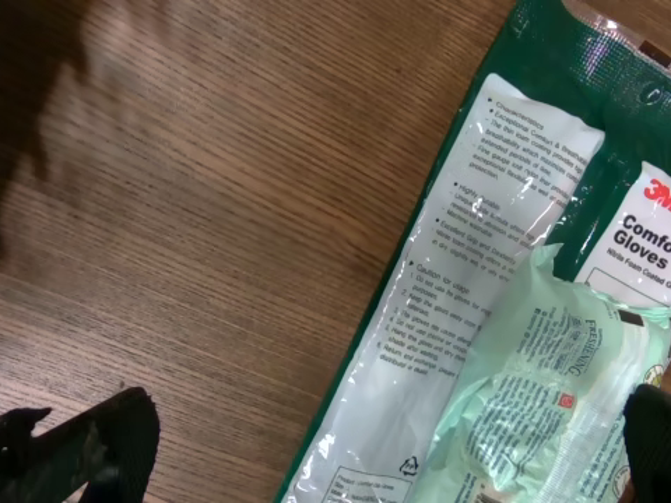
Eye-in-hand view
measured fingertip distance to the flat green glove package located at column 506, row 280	10.2 centimeters
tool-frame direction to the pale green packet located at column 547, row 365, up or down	down
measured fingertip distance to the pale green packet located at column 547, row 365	7.6 centimeters
